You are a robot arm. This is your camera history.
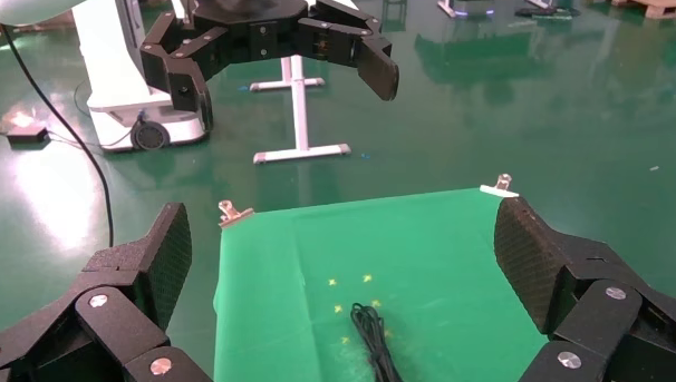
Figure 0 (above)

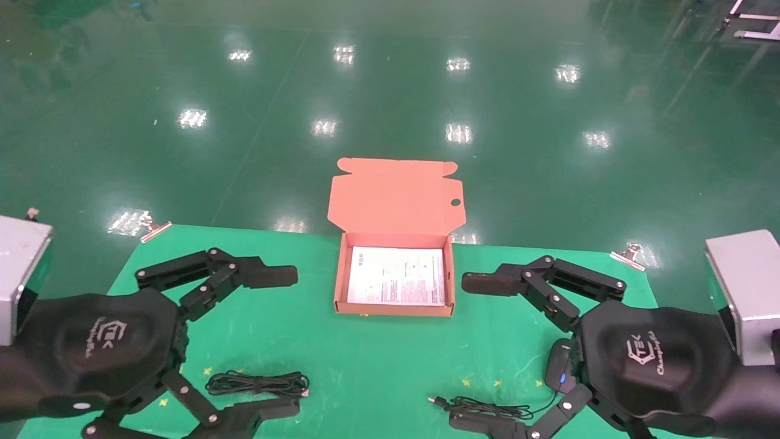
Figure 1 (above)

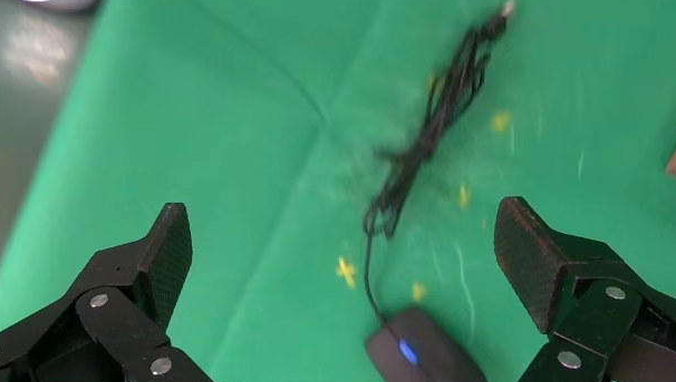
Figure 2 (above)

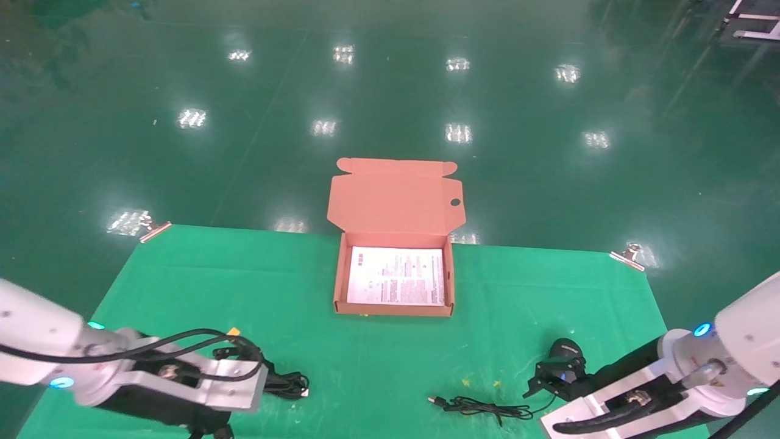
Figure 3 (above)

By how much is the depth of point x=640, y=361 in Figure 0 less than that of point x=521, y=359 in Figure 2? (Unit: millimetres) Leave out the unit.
286
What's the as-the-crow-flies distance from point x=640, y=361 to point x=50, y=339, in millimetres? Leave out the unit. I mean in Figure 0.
115
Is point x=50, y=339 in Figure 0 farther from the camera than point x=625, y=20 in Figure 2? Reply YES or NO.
NO
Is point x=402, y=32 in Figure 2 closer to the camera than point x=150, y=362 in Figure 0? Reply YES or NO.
NO
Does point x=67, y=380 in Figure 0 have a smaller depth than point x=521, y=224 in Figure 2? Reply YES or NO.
YES
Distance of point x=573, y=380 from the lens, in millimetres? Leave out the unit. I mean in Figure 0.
78
